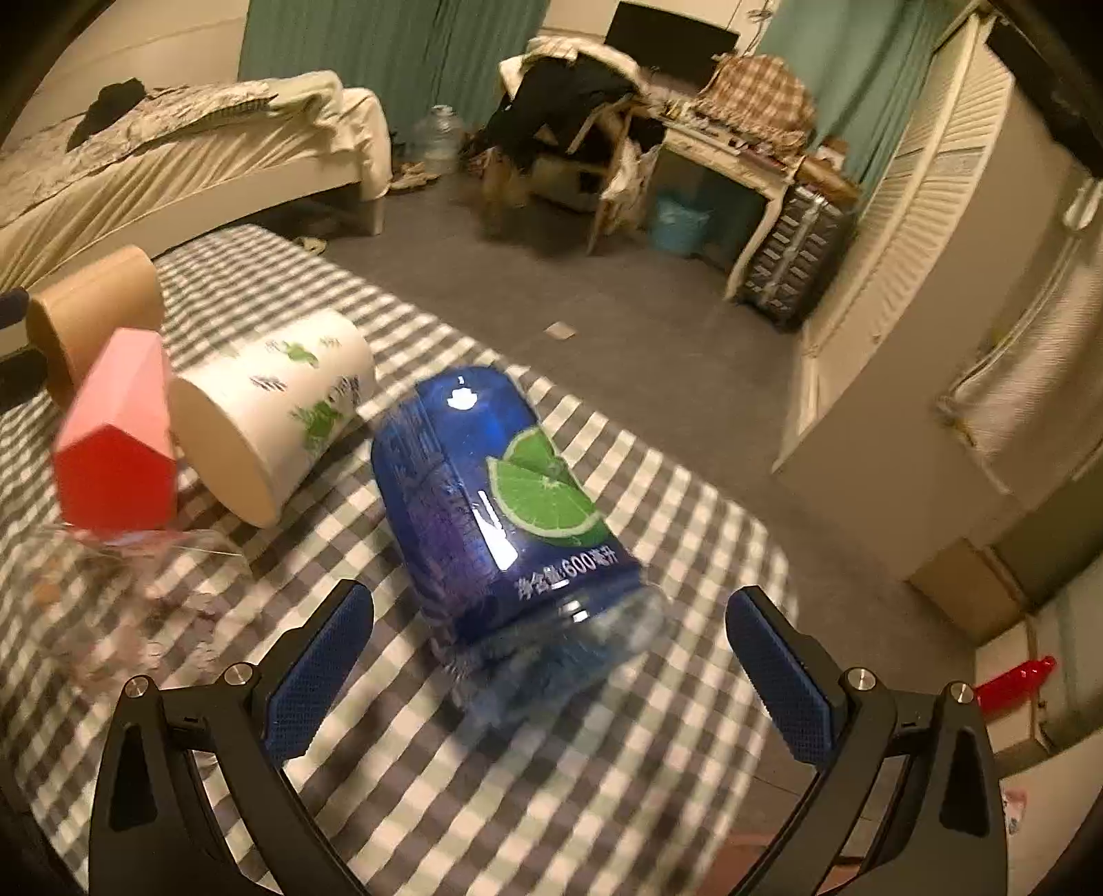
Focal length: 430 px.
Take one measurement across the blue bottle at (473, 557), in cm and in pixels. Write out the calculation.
True size: about 5.9 cm
Edge pixels: (417, 597), (577, 484)
Size in the image = sqrt((577 - 417)^2 + (597 - 484)^2) = 196 px
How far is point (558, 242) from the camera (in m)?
1.73
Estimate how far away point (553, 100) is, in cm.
99.8
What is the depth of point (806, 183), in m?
1.38
